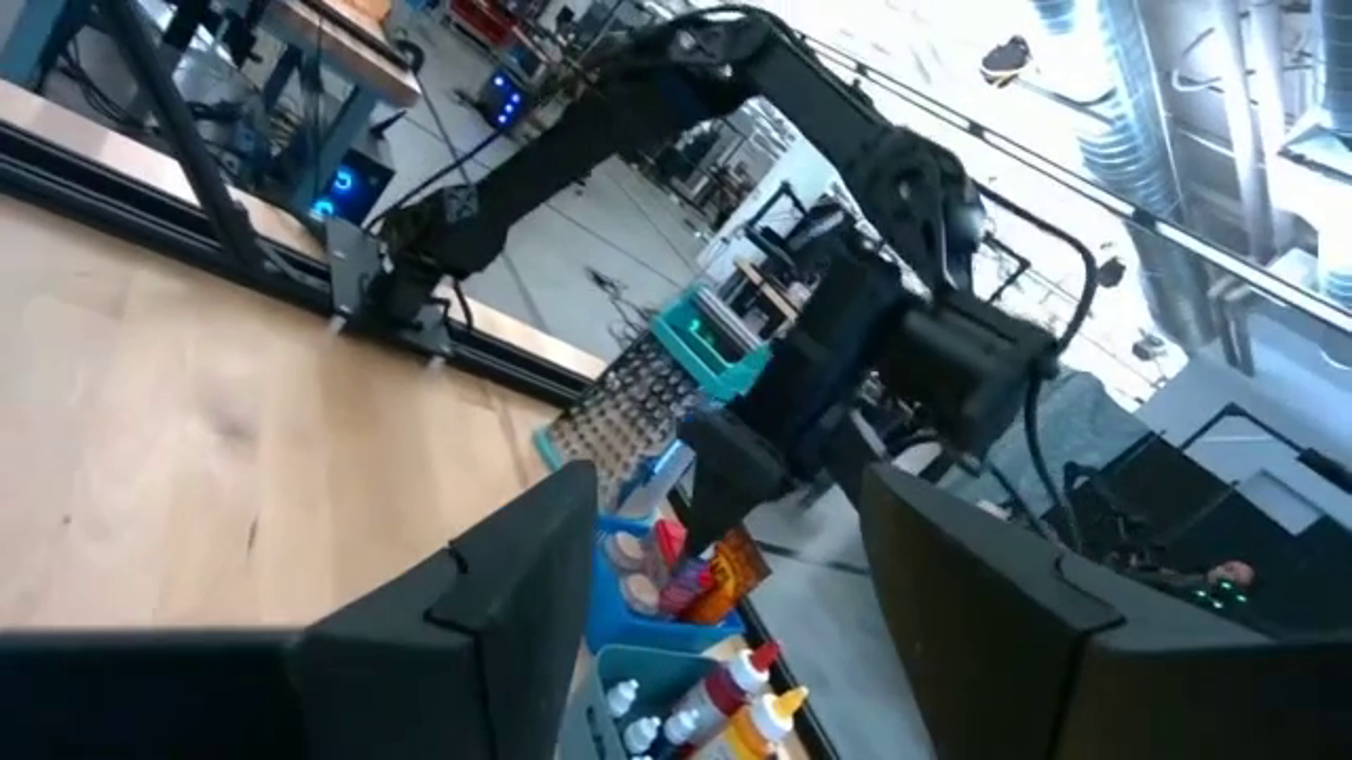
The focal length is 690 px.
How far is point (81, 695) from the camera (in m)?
0.033
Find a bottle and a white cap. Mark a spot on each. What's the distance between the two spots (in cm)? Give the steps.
Bottle: pixel (715, 697), depth ≈ 49.1 cm
White cap: pixel (622, 695), depth ≈ 46.1 cm
Offset in the image plane ≈ 6.6 cm
Depth offset = 49.1 − 46.1 = 3.0 cm
Distance = √(offset in the image plane² + depth offset²) = √(6.6² + 3.0²) = 7.2 cm
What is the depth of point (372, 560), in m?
0.463
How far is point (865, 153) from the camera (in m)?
0.405
